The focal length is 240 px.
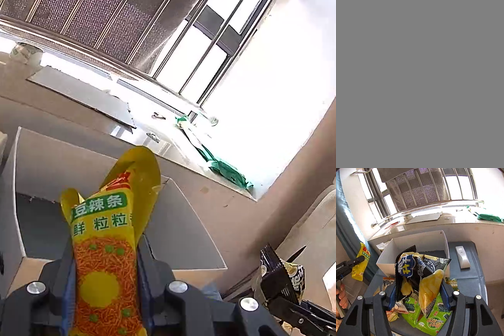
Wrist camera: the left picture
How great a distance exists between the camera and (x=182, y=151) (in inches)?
26.30

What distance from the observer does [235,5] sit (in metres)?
0.794

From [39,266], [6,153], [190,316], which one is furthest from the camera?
[6,153]

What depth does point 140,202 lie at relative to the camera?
119 mm

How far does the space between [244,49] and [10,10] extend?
1.004 meters

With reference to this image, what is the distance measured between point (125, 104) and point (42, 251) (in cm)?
52.4

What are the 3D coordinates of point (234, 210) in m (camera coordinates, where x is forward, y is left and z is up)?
(0.779, -0.232, -0.137)

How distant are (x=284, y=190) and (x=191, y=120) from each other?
22.57 inches

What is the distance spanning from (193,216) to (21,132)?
0.989ft

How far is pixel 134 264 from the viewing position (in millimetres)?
92

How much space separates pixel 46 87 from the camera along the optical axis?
0.448 metres

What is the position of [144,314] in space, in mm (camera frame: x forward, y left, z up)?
(74, 6, -53)

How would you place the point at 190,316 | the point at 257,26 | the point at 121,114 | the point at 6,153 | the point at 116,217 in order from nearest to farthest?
the point at 190,316, the point at 116,217, the point at 6,153, the point at 121,114, the point at 257,26

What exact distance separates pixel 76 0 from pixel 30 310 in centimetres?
84.0

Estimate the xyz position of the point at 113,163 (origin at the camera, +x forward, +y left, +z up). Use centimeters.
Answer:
(37.5, 8.7, 0.8)

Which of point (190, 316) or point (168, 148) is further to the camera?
point (168, 148)

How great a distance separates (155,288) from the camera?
0.253 ft

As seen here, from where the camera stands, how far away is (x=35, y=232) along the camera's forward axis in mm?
297

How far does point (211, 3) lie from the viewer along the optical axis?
0.801 metres

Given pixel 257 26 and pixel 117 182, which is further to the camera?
pixel 257 26

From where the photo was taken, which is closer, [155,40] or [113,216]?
[113,216]

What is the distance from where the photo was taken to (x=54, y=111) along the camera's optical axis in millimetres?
387

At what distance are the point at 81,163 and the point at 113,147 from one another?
11.8 centimetres
